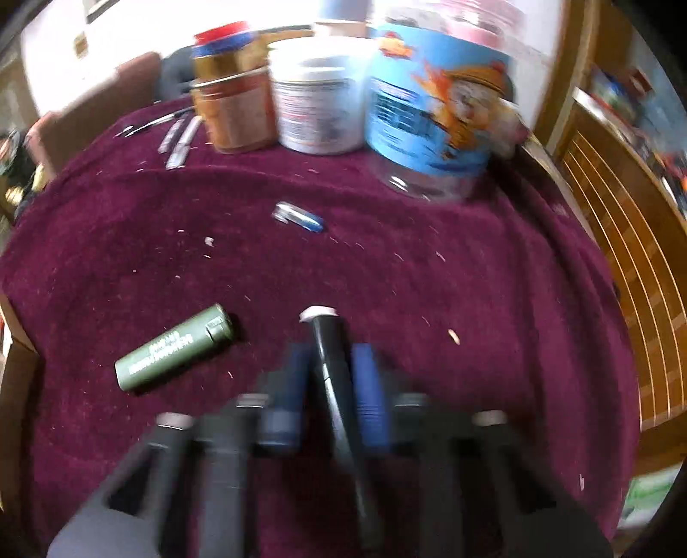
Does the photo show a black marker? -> Yes
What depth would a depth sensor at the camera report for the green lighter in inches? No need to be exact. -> ~5 inches
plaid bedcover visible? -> No
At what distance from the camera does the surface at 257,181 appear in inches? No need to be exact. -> ~8 inches
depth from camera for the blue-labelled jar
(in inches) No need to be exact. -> ~5 inches
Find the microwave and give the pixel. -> No microwave in view
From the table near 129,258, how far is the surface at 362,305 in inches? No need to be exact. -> ~7 inches
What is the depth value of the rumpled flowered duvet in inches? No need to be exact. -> Rumpled flowered duvet not found
